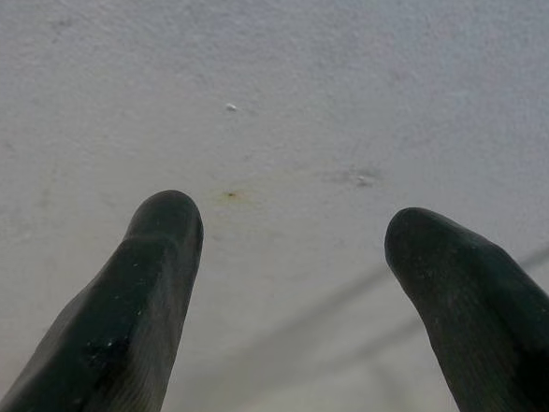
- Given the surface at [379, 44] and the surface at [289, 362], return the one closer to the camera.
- the surface at [379, 44]
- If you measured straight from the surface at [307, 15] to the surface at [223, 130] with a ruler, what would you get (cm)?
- 6.9 centimeters
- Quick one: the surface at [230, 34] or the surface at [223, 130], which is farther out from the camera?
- the surface at [223, 130]
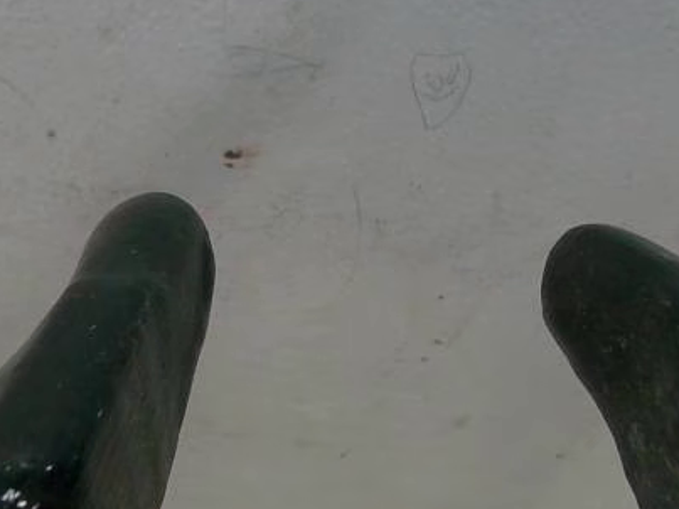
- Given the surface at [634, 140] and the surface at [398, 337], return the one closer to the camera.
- the surface at [634, 140]
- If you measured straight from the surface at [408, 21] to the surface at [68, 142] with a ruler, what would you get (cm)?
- 18.0 centimeters
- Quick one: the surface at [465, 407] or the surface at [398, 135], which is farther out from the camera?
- the surface at [465, 407]
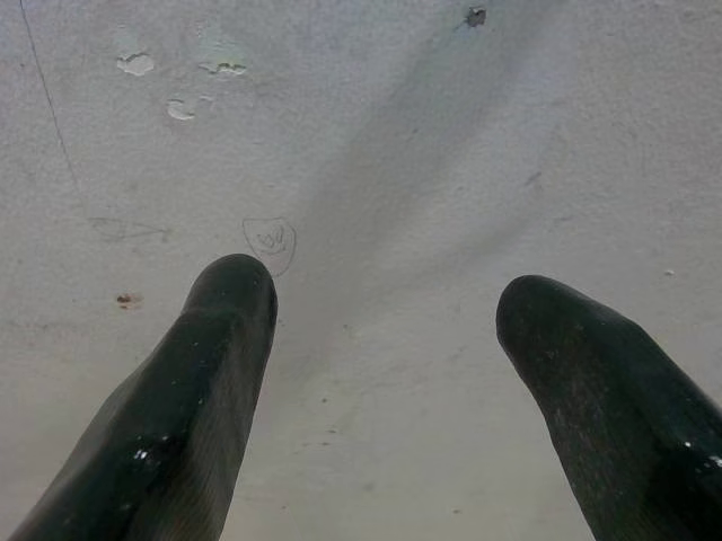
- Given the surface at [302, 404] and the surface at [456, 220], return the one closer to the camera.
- the surface at [456, 220]
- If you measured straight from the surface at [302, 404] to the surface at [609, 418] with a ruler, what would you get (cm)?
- 29.7 centimeters
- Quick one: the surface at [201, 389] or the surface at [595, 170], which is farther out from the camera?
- the surface at [595, 170]
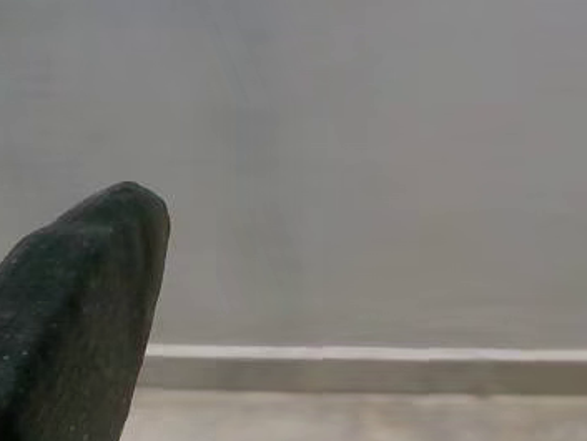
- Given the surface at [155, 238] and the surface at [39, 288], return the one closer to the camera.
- the surface at [39, 288]
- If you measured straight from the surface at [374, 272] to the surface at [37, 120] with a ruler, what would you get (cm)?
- 44.1 centimeters
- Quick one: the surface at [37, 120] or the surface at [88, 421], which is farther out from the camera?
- the surface at [37, 120]
